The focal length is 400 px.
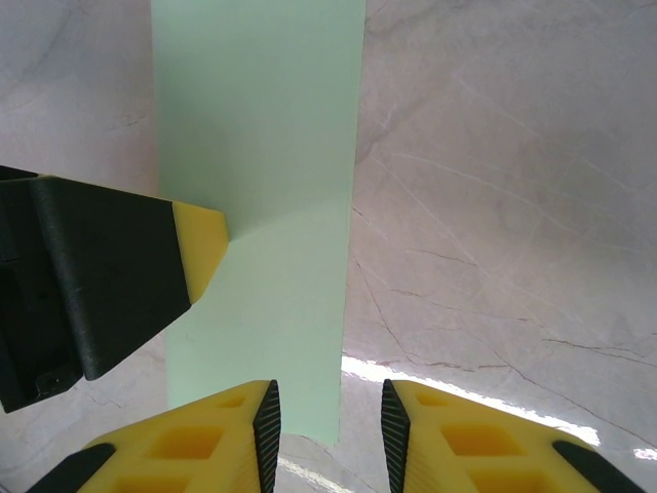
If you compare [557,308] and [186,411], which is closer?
[186,411]

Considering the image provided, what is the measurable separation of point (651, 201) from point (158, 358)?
23.7 centimetres

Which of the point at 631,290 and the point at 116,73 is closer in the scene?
the point at 631,290

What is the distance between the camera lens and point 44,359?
117 mm

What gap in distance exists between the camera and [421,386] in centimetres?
8.4

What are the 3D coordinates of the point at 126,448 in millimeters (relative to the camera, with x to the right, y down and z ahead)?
(-31, 31, 63)

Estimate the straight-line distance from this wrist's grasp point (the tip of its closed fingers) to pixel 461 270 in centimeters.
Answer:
7.2

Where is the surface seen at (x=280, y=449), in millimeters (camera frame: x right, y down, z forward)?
(-21, 99, 197)

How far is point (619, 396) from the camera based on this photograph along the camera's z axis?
122 mm

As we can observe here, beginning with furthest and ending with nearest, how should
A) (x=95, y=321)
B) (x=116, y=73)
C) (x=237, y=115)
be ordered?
(x=116, y=73)
(x=237, y=115)
(x=95, y=321)

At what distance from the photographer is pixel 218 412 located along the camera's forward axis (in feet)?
0.243

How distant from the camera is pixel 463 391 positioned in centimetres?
14.7

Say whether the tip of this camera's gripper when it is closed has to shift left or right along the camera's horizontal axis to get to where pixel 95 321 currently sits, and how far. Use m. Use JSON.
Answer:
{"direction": "left", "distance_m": 0.067}

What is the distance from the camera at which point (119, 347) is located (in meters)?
0.121

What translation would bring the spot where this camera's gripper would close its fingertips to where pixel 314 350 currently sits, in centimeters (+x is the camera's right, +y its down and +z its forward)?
(-0.5, 1.0, 8.4)

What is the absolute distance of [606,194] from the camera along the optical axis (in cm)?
11.6

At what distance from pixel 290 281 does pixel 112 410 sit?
183mm

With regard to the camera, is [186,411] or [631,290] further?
[631,290]

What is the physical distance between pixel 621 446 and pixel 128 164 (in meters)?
0.244

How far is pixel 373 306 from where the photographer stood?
0.159 m

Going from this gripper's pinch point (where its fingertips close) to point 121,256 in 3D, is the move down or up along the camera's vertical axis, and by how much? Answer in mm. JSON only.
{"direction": "up", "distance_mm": 33}

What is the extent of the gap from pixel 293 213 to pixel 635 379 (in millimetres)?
130

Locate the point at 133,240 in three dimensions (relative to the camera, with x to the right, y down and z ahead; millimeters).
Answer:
(-57, -2, 121)

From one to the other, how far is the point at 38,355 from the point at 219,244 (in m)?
0.069

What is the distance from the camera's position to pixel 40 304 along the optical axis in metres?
0.112

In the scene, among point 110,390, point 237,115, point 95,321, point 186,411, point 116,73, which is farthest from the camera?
point 110,390

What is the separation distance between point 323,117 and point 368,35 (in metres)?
0.032
